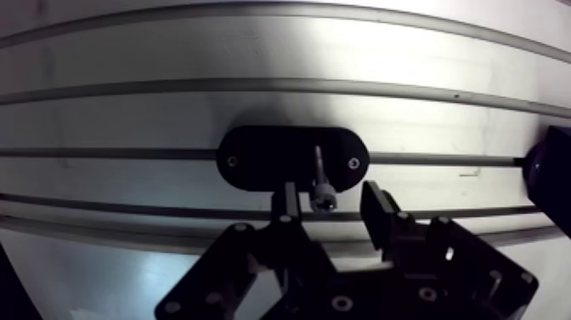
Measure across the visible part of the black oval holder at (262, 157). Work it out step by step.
Actual size: about 10.5 cm
Opposite edges: (216, 158), (369, 159)
Apparent size = sqrt((369 - 216)^2 + (159 - 158)^2) = 153 px
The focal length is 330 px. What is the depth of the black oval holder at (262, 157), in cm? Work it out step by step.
Depth = focal length * actual size / apparent size = 330 * 10.5 / 153 = 22.6 cm
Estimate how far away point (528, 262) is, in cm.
26.3
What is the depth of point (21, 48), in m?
0.192
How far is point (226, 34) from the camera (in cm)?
19.4
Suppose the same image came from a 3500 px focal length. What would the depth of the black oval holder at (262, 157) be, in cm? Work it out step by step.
Depth = focal length * actual size / apparent size = 3500 * 10.5 / 153 = 240.2 cm
